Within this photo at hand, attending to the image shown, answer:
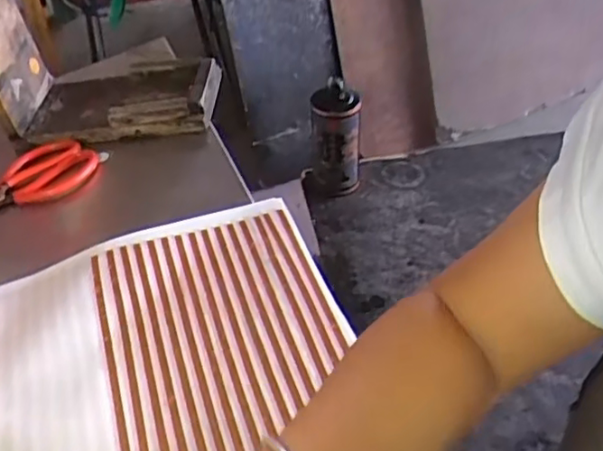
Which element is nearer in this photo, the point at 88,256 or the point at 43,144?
the point at 88,256

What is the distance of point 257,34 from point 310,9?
0.217 m

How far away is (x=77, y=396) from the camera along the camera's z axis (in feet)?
1.552

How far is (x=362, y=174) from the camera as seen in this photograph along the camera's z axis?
116.3 cm

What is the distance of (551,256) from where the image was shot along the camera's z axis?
30.9cm

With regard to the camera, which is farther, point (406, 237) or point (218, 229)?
point (406, 237)

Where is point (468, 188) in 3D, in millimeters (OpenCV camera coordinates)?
(308, -67, 1169)

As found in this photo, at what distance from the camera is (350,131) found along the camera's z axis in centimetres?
105.1

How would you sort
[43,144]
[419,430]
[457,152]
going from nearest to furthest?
[419,430]
[43,144]
[457,152]

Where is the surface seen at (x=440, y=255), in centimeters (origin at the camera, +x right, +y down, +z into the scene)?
(22.0, 4.8, 101.0)

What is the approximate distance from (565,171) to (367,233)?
74.5cm

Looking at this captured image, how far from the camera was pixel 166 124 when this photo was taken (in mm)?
726

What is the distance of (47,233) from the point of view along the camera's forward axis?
63.9cm

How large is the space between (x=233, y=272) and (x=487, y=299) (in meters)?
0.274

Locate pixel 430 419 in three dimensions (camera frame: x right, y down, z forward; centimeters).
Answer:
(7.0, 10.6, 34.8)

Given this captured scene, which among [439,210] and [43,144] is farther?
[439,210]

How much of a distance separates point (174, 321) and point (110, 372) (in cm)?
6.3

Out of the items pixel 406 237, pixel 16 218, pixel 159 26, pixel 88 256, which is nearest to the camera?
pixel 88 256

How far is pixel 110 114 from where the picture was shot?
73.2 centimetres

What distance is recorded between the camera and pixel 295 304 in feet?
1.754

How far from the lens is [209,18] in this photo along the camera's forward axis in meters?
2.029

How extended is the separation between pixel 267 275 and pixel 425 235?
539mm

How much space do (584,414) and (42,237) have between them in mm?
523
